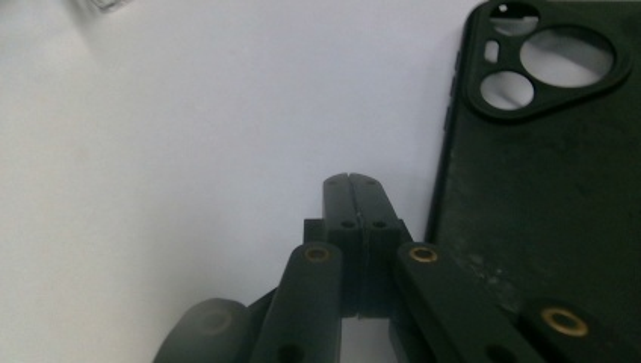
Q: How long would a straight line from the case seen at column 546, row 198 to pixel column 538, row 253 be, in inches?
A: 0.9
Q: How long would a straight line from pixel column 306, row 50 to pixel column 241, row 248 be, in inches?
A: 4.0
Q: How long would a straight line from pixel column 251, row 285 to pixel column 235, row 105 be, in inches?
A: 3.4
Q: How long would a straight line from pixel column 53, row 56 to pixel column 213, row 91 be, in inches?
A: 5.2
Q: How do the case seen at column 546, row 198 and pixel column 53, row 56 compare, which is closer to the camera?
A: case seen at column 546, row 198
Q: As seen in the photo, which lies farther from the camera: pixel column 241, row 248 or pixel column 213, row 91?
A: pixel column 213, row 91
